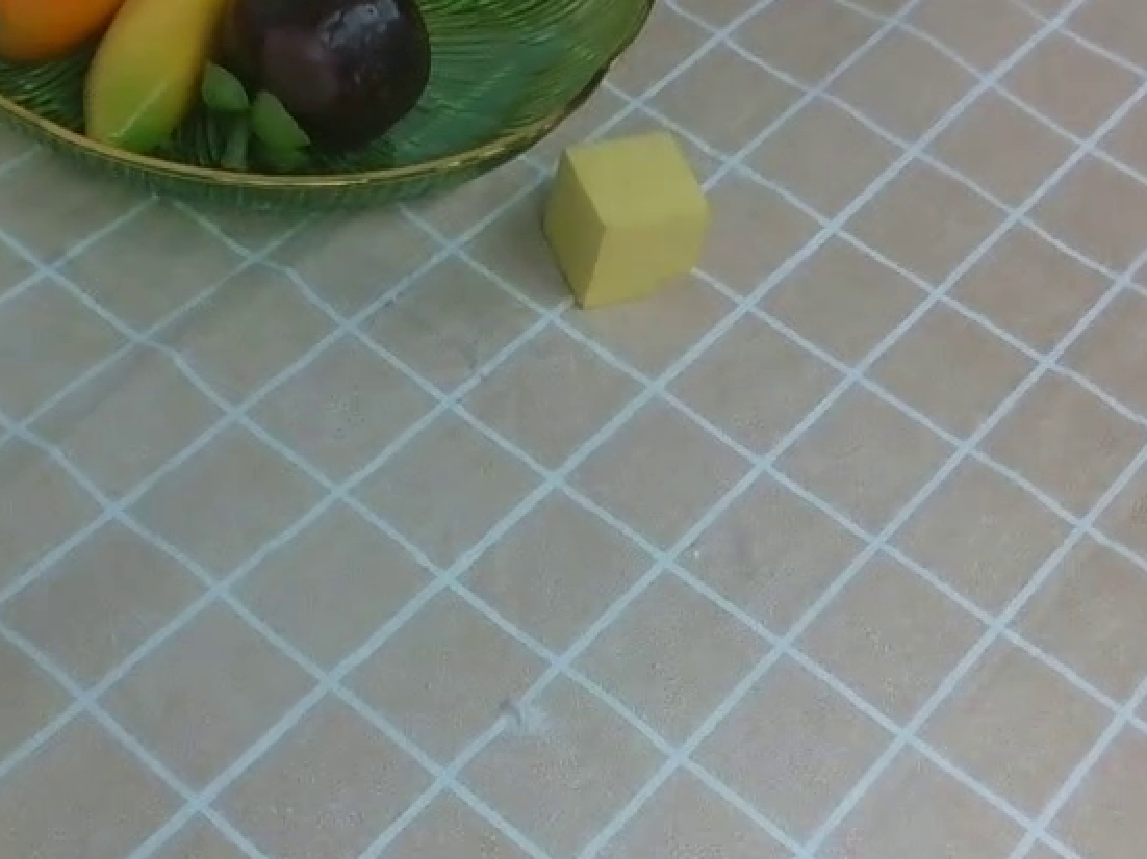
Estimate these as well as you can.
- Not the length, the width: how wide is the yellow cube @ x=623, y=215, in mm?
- My estimate is 48 mm.
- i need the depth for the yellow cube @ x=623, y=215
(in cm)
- Estimated at 56.2 cm.
